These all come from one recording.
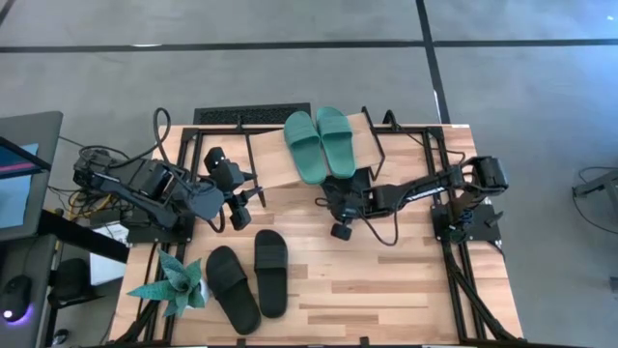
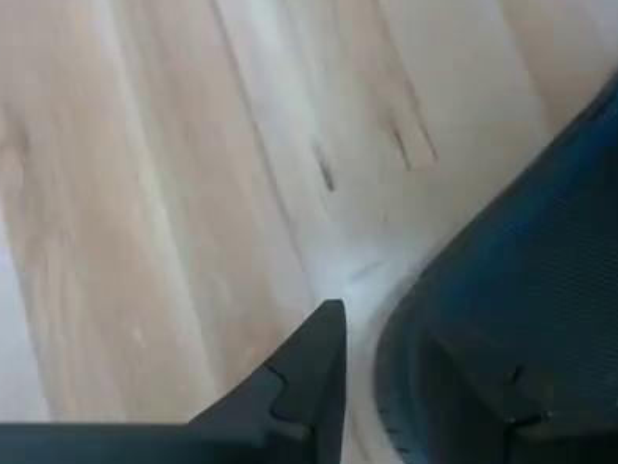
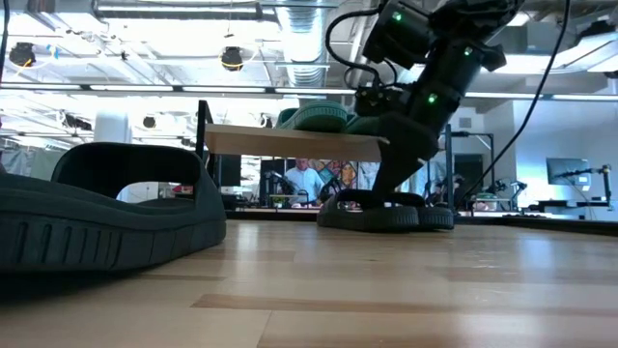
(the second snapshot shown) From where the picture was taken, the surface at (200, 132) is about 15.9 centimetres away.
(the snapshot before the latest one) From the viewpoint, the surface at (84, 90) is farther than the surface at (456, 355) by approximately 8.2 centimetres.
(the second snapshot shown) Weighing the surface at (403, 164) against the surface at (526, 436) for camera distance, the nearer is the surface at (526, 436).
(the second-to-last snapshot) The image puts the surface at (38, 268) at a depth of 14.6 centimetres.
